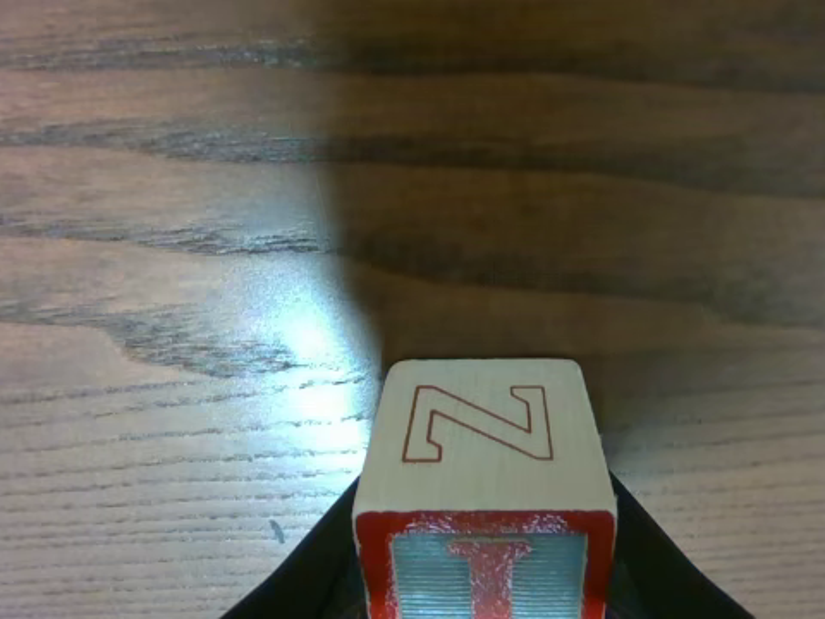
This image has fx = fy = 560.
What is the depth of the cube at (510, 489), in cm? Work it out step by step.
Physical span ≈ 2.9 cm
Endpoints: (358, 489), (611, 489)
Apparent span = 611 − 358 = 253 px
Distance from the camera = focal length × physical span ÷ apparent span = 560 × 2.9 ÷ 253 = 6.4 cm
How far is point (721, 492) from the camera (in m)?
0.10
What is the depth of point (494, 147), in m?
0.07
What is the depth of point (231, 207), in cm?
7.7
